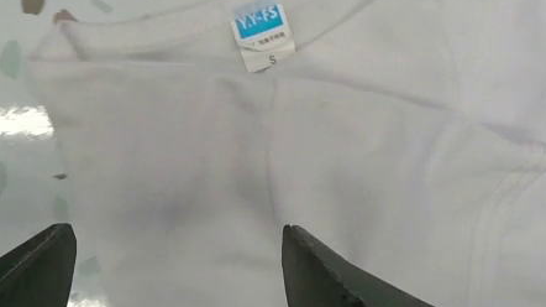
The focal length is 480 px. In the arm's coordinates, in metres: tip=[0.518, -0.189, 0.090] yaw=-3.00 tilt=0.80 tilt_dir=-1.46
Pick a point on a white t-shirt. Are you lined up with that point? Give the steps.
White t-shirt: pixel (419, 108)
Spot straight below the gripper: (177, 197)
Error right in the picture ≈ 0.119 m
Error up in the picture ≈ 0.045 m
Picture right, in the arm's axes = (cos(yaw), sin(yaw)) = (cos(-3.00), sin(-3.00)) = (-0.990, -0.141)
Picture up, in the arm's axes = (-sin(yaw), cos(yaw)) = (0.141, -0.990)
Move = error right × picture right + error up × picture up = 0.119 × (-0.990, -0.141) + 0.045 × (0.141, -0.990) = (-0.111, -0.061) m
New position = tip + move = (0.518, -0.189) + (-0.111, -0.061) = (0.407, -0.250) m
Length of the move = √((-0.111)² + (-0.061)²) = 0.127 m
Lined up (within 0.02 m)? 0.127 ≥ 0.02, so no
